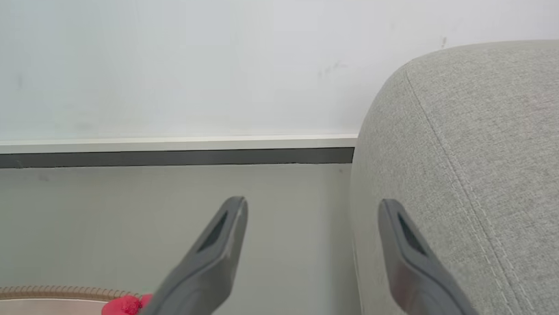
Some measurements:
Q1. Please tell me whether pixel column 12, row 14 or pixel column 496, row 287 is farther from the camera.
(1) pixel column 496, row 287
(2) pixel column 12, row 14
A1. 2

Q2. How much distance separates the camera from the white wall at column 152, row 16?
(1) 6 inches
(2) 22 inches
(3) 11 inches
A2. 2

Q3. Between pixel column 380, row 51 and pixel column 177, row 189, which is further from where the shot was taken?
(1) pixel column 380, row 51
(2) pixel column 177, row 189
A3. 2

